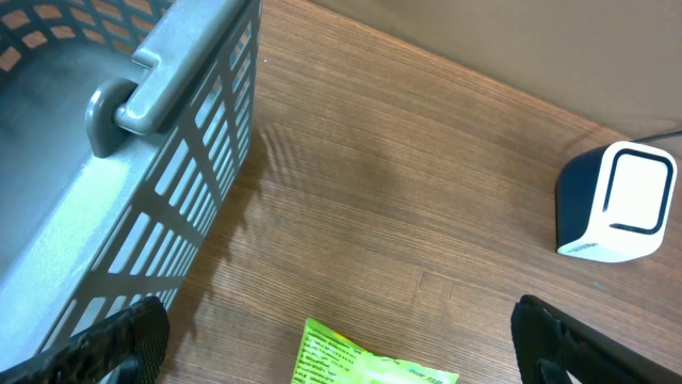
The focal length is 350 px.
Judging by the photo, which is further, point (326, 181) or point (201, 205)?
point (326, 181)

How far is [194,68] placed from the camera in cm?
13.0

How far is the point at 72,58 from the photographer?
0.357 m

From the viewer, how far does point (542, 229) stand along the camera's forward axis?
0.418m

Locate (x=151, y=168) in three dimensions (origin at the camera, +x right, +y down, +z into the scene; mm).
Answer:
(-72, -9, 129)

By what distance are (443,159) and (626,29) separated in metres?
0.224

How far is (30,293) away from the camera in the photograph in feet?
0.353

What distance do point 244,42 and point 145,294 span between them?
0.500ft

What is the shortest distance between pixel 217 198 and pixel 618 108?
1.662 ft

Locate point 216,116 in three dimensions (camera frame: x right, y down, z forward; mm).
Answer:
(-69, -41, 188)

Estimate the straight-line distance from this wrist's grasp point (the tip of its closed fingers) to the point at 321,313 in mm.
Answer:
269

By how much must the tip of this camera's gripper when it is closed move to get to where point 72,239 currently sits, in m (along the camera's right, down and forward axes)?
(-0.089, -0.018, 0.019)

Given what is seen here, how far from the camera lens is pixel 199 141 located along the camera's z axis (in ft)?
0.577

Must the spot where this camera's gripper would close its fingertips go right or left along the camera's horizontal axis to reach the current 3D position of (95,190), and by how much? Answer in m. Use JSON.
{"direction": "left", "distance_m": 0.085}

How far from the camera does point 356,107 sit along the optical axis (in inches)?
16.69

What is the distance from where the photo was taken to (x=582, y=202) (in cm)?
38.0

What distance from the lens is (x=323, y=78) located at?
42.8 centimetres

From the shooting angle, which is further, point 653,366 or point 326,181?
point 326,181

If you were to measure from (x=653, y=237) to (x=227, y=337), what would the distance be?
452 mm

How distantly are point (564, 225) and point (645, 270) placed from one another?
0.130m

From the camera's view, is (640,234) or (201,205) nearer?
(201,205)

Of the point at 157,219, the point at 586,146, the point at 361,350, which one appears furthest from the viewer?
the point at 586,146

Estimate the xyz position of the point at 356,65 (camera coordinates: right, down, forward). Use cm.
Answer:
(1.7, -16.2, 44.1)

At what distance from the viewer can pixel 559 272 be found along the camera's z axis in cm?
40.6

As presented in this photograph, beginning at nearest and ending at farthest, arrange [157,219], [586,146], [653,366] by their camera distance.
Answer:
[653,366]
[157,219]
[586,146]

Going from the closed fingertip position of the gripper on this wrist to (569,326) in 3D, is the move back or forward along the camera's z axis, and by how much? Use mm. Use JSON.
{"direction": "back", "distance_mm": 22}

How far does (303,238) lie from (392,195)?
11.3cm
